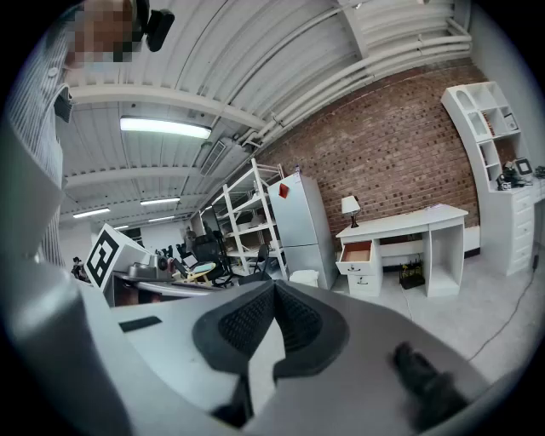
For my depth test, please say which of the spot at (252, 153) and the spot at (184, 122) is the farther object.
The spot at (252, 153), by depth.

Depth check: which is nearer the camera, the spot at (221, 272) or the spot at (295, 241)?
The spot at (295, 241), by the look of it.

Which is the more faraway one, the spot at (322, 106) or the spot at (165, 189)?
Looks like the spot at (165, 189).

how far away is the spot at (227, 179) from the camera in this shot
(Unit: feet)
About 11.3 feet.

